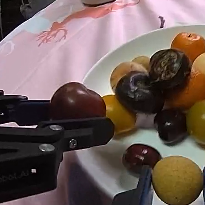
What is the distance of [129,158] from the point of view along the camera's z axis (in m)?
0.19

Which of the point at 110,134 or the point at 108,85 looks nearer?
the point at 110,134

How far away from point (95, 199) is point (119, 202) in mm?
118

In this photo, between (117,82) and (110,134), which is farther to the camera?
(117,82)

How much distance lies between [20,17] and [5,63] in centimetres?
130.8

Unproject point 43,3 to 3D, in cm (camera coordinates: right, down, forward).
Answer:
(-32.1, -48.1, 111.9)

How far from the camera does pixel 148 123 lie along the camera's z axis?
0.781 ft

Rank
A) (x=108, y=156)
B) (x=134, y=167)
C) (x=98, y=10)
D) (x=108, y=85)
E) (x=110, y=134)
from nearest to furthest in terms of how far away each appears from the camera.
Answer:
1. (x=110, y=134)
2. (x=134, y=167)
3. (x=108, y=156)
4. (x=108, y=85)
5. (x=98, y=10)

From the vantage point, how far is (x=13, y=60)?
45.3cm

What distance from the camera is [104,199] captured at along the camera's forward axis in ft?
0.66

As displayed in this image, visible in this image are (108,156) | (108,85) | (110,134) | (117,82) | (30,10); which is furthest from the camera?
(30,10)

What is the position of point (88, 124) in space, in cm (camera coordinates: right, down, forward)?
(-0.9, 1.4, 15.1)

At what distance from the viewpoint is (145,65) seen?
10.68 inches

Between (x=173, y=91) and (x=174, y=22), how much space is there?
0.709ft

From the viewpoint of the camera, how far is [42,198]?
8.72 inches

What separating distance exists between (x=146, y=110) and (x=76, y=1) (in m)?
0.48

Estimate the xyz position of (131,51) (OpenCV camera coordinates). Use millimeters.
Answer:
(35, -66, 305)

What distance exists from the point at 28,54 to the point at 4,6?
1461 millimetres

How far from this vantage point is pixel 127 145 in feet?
0.75

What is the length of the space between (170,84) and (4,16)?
1795mm

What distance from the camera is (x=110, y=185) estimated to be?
17.9 centimetres

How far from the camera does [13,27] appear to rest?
1.67 metres

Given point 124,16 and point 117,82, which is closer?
point 117,82
